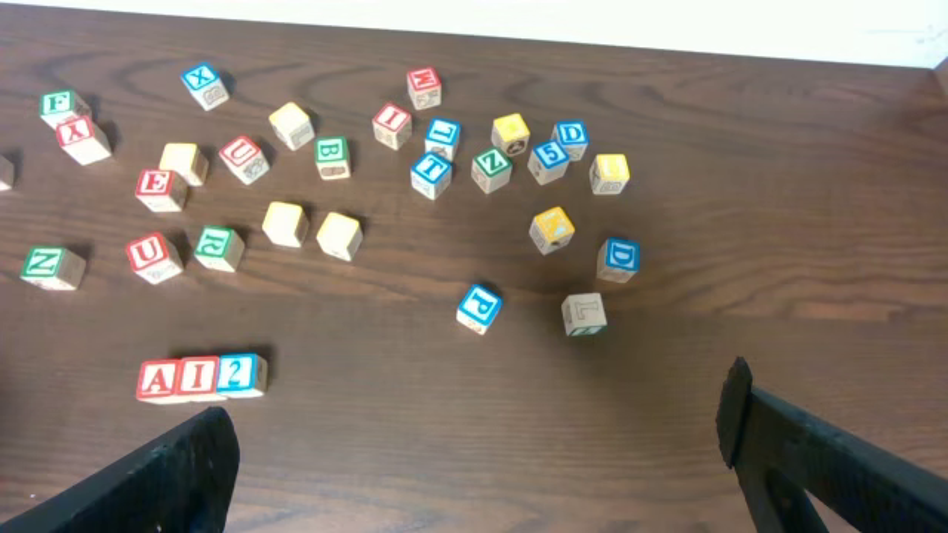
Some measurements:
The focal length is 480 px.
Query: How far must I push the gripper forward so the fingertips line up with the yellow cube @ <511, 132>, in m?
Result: Around 0.441 meters
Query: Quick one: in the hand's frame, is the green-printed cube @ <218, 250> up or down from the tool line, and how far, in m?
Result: Down: 0.096 meters
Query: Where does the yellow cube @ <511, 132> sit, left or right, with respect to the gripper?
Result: Right
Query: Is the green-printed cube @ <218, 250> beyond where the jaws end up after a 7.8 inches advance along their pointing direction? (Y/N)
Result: Y
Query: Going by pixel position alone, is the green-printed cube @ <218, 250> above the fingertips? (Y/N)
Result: Y
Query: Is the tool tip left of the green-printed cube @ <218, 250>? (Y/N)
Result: N
